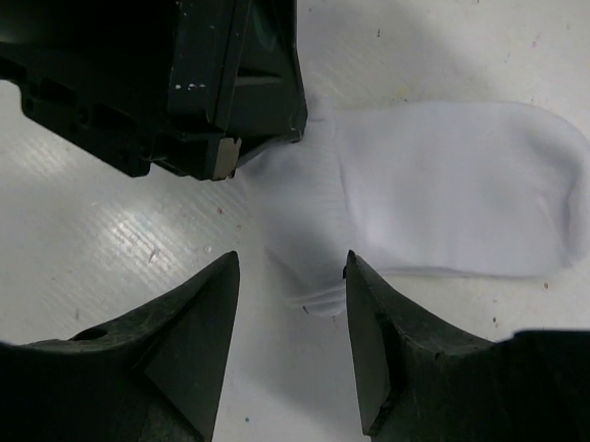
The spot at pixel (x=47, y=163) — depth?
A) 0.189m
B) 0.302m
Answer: A
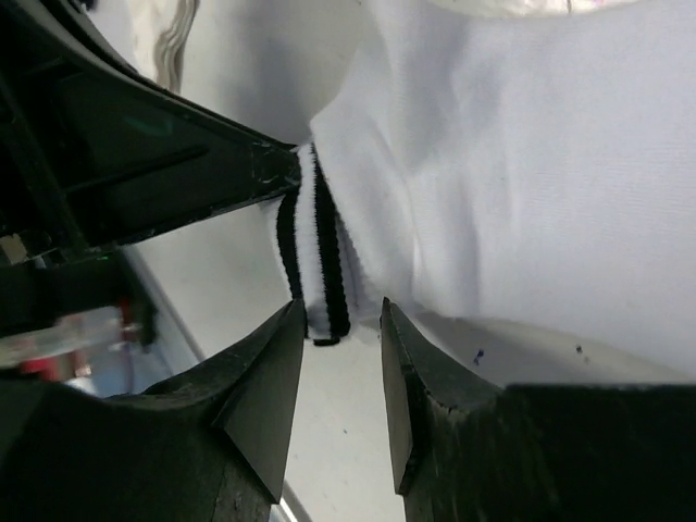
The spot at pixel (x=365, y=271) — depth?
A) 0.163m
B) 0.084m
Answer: A
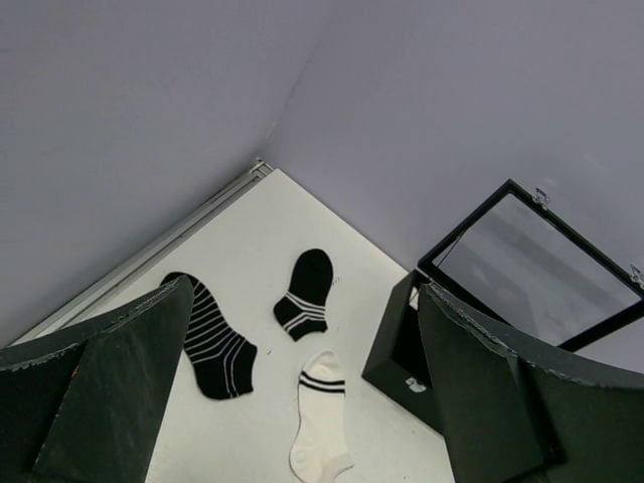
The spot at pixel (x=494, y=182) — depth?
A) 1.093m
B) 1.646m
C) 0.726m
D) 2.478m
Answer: C
